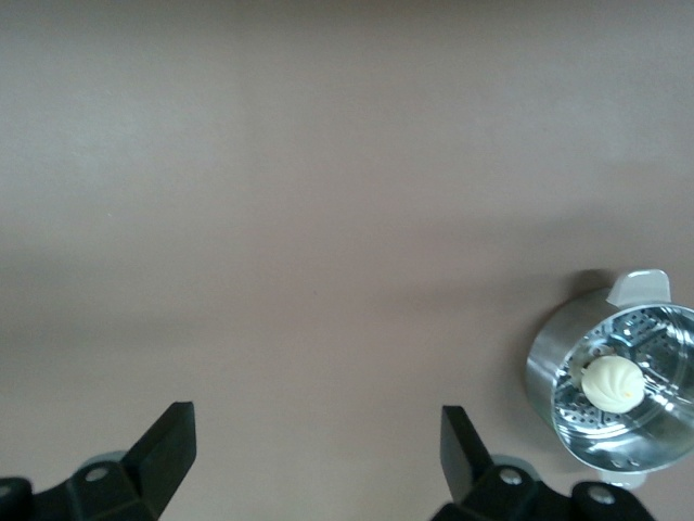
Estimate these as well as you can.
The distance from the camera to the surface at x=450, y=328 comes out to 58.2 cm.
The camera sees the surface at x=465, y=109 at a depth of 51.7 cm.
The distance between the lens and the surface at x=650, y=373 is 60.0 cm.
The surface at x=183, y=48 sits 48.9 cm from the camera.
